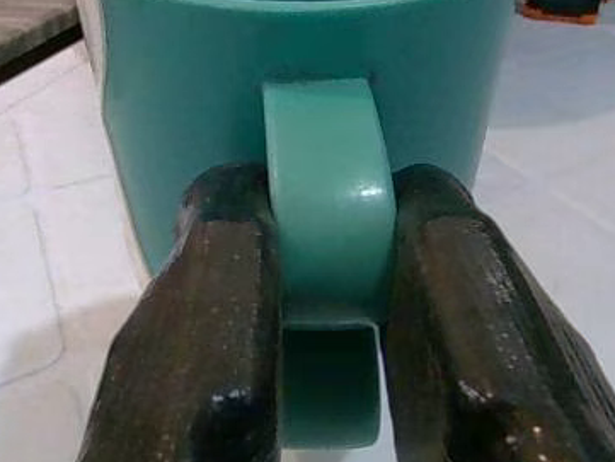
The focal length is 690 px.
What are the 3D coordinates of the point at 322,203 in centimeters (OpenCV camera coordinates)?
(0.2, -0.3, 8.2)

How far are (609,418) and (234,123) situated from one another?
0.200 feet

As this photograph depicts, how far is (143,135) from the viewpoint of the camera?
0.382 feet

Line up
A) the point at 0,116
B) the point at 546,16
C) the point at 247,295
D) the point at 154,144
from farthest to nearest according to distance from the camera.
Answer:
the point at 546,16
the point at 0,116
the point at 154,144
the point at 247,295

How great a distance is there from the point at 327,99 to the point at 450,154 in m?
0.039

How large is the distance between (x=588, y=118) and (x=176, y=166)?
1.107ft

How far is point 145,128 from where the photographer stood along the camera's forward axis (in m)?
0.115

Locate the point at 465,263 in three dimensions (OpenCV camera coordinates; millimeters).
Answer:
(16, 3, 72)

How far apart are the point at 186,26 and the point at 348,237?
0.123 ft

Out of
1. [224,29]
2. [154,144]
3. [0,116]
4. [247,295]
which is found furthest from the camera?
[0,116]

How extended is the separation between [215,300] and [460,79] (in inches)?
2.44

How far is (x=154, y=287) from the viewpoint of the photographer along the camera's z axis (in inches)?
2.80

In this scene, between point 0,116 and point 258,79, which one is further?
point 0,116

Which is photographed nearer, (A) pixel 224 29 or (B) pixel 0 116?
(A) pixel 224 29

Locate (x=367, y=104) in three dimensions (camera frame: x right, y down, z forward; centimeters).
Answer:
(0.8, -1.7, 9.1)

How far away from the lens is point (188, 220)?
0.082 metres

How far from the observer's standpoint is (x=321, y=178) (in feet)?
0.272

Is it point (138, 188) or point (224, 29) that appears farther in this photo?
point (138, 188)

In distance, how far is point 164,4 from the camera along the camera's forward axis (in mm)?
92

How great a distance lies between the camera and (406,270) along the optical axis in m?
0.077

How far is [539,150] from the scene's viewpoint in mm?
357

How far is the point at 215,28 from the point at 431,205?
0.037 m

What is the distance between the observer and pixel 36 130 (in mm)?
353
